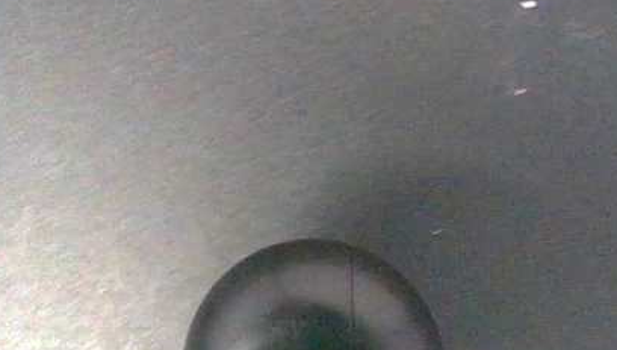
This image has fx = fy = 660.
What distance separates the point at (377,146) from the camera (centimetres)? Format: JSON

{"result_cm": 13.8}

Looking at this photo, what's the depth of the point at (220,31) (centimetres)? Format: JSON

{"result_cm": 13.6}

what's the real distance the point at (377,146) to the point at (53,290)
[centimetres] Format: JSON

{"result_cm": 7.5}

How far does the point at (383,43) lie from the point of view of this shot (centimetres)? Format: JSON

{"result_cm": 13.7}

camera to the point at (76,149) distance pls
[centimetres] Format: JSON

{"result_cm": 13.7}

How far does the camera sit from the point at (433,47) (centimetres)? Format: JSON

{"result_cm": 13.7}

